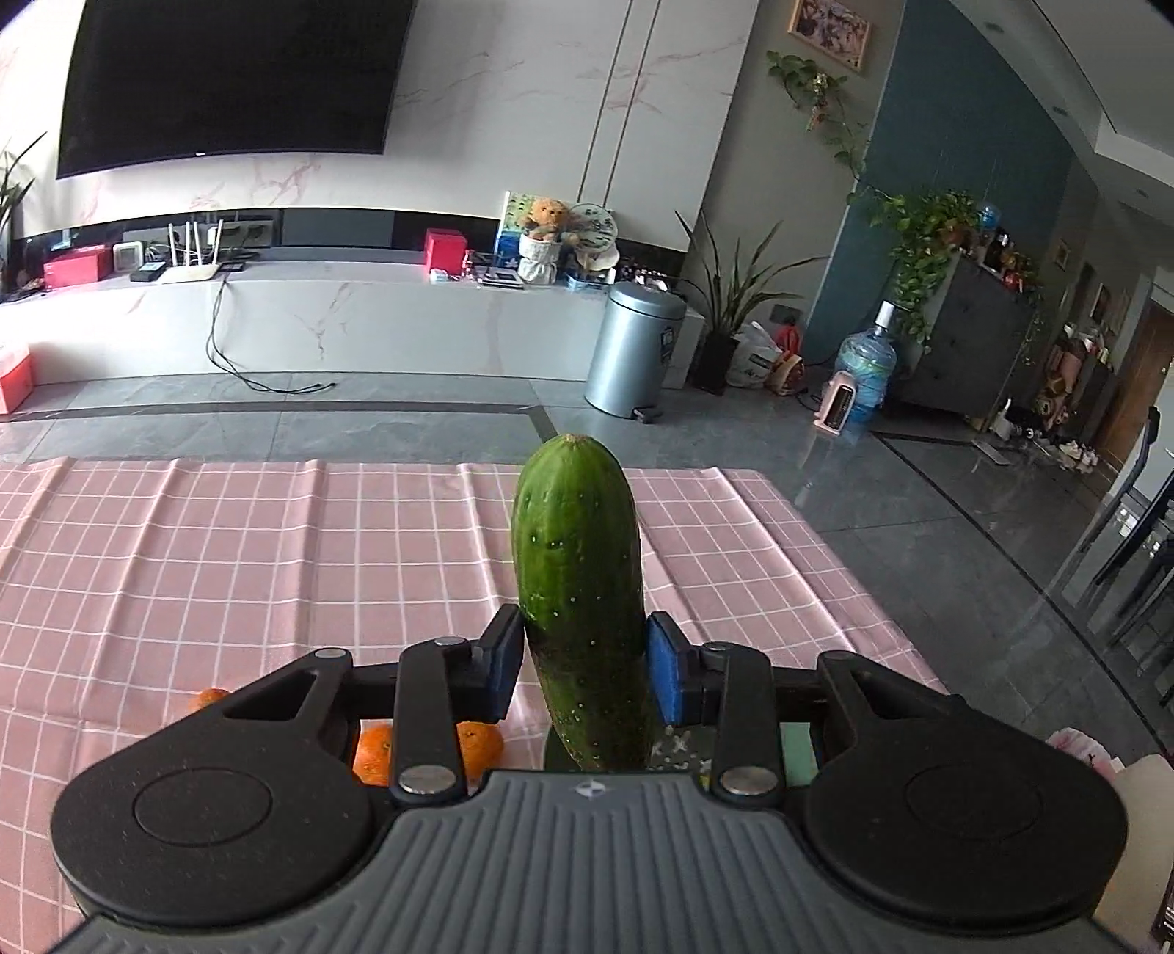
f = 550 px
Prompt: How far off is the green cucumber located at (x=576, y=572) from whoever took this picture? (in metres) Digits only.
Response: 0.124

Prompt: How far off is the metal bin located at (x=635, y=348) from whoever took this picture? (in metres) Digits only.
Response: 1.608

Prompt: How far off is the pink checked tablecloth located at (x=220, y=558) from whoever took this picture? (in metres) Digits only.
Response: 0.406

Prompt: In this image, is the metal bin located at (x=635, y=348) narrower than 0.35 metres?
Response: Yes

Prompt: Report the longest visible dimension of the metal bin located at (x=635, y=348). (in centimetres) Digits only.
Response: 41.8

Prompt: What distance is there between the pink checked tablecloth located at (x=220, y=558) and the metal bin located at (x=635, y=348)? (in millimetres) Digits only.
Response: 1378

